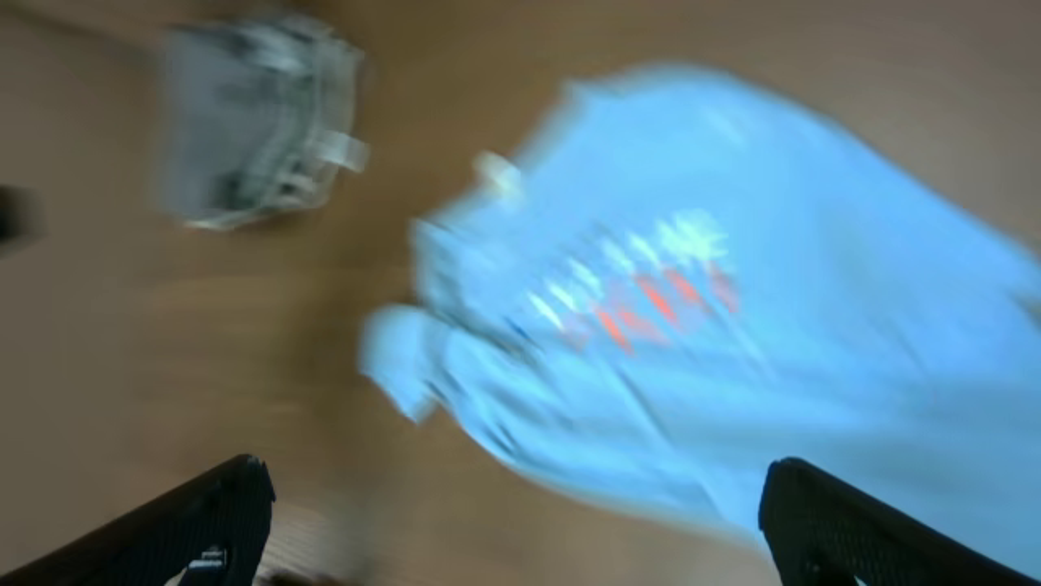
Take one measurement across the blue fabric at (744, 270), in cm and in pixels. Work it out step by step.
Physical size ≈ 33.2 cm
Endpoints: (688, 521), (783, 99)
Apparent size = √((783 − 688)² + (521 − 99)²) = 433 px
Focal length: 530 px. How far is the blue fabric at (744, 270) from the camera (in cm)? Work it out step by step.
Distance from the camera = focal length × physical size ÷ apparent size = 530 × 33.2 ÷ 433 = 40.6 cm
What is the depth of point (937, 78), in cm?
35.3
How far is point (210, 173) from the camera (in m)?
0.612
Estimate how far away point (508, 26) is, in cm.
53.9
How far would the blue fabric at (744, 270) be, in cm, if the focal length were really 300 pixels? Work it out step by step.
Distance from the camera = focal length × physical size ÷ apparent size = 300 × 33.2 ÷ 433 = 23.0 cm
